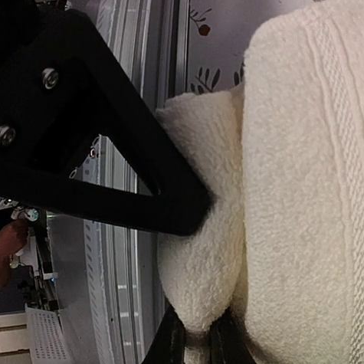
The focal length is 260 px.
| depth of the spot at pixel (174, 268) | 0.081 metres |
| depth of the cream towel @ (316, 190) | 0.061 metres |
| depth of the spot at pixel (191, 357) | 0.077 metres |
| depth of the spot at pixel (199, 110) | 0.082 metres |
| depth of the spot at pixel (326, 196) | 0.059 metres |
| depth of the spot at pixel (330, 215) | 0.059 metres |
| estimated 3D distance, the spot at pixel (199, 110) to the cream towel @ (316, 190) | 0.044 metres |
